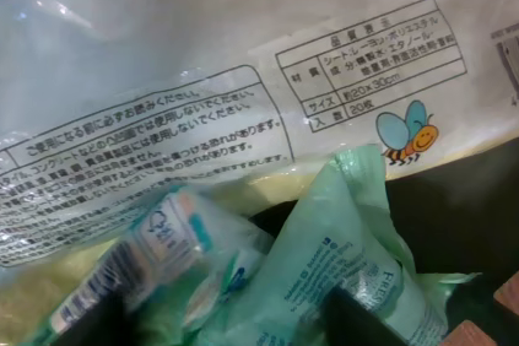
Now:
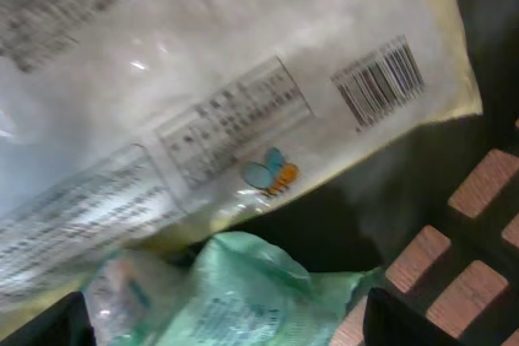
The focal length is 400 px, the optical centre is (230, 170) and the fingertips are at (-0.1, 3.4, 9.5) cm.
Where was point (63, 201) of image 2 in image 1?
[145, 118]
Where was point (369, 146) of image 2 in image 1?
out of view
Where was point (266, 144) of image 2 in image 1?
[410, 95]
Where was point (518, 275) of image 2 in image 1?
out of view
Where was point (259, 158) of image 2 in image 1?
[399, 110]
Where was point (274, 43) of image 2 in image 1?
out of view
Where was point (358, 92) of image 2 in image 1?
out of view
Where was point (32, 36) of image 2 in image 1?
out of view
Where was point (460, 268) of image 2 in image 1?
out of view
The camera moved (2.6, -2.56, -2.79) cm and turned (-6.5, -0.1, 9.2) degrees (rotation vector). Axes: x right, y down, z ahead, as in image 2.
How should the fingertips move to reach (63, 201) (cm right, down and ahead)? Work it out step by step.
Match in image 1: (145, 118)
Lens distortion: small
Corrected for the turn = (145, 118) rotated by (6.5, 0.1, -9.2) degrees = (133, 86)
Shift in y = 86 - 201 = -115 px
Pixels from centre = 86 - 170 = -84 px
Depth = (focal length × move down - pixels from centre × move ahead) / shift = (400 × (-2.56) - (-84) × (-2.79)) / (-115) = (-1024 - 234.36) / (-115) = -1258.36 / (-115) = 10.9 cm
Right of the camera = (x - centre x) × depth / focal length = (63 - 230) × 10.9 / 400 = -4.6 cm
Down from the camera = (y - centre y) × depth / focal length = (201 - 170) × 10.9 / 400 = 0.8 cm
Offset = (right, down, depth) - fingertips = (-4.6, 0.8, 10.9) - (-0.1, 3.4, 9.5) = (-4.5, -2.6, 1.4) cm
Between the fingers? no
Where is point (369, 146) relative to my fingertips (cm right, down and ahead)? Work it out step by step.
Match in image 1: out of view, so can't triangulate
Depth ≈ 12.5 cm
Right of the camera = (x - centre x) × depth / focal length = (369 - 230) × 12.5 / 400 = 4.3 cm
Down from the camera = (y - centre y) × depth / focal length = (146 - 170) × 12.5 / 400 = -0.8 cm
Offset = (right, down, depth) - fingertips = (4.3, -0.8, 12.5) - (-0.1, 3.4, 9.5) = (4.4, -4.2, 3.0) cm
Between the fingers? no
